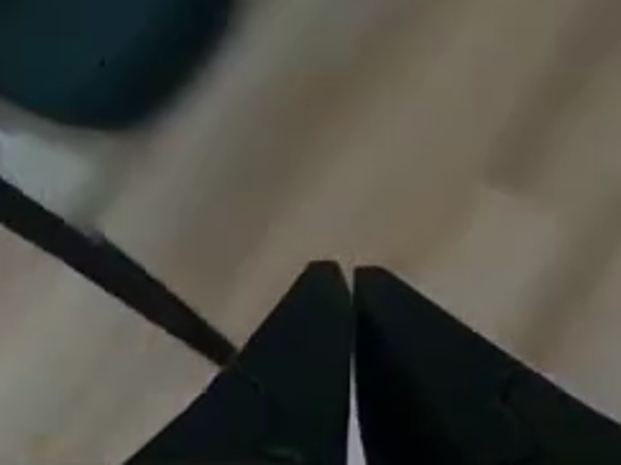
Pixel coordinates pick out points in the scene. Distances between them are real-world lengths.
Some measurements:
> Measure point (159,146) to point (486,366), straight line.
379 millimeters
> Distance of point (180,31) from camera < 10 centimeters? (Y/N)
N
